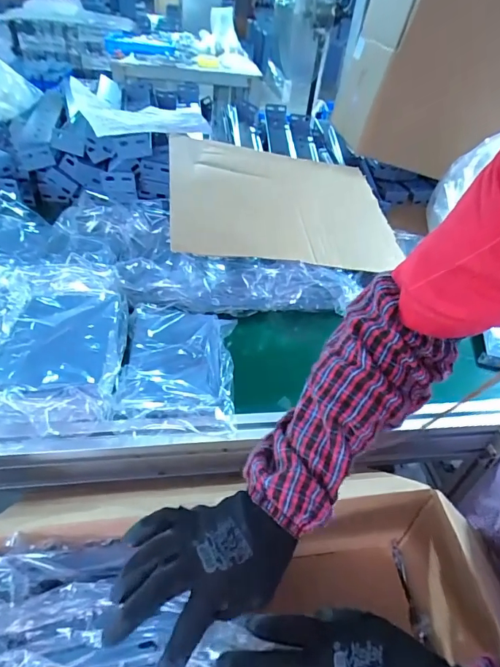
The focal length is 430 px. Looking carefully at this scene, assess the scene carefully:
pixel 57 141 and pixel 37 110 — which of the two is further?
pixel 37 110

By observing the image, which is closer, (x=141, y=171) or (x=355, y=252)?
(x=141, y=171)

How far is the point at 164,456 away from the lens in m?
0.524

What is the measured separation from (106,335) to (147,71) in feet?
8.112

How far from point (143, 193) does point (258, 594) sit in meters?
0.837

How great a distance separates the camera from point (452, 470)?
76.9 centimetres

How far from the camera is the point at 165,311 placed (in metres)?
0.686

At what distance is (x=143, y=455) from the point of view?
51.6 cm

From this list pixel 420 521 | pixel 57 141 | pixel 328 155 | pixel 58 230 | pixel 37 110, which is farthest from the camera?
pixel 328 155

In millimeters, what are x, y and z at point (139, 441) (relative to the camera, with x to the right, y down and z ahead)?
(-130, 127, 505)

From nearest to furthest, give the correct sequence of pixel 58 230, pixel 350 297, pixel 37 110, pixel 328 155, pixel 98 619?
pixel 98 619, pixel 350 297, pixel 58 230, pixel 37 110, pixel 328 155

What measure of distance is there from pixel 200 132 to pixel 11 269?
0.592 metres

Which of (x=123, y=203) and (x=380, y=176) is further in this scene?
(x=380, y=176)

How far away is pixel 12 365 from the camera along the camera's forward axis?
509 mm

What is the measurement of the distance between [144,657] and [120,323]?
0.406 meters

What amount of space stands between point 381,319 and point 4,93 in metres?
1.242

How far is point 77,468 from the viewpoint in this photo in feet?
1.692

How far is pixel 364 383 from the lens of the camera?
35.9 cm

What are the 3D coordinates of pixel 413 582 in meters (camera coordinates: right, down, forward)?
(0.188, 0.287, 0.494)

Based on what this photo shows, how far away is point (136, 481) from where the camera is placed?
1.806 feet

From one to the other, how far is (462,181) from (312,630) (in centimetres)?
92.1

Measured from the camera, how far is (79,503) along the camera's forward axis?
18.56 inches

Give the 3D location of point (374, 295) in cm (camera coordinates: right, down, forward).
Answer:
(11.0, -3.4, 37.6)
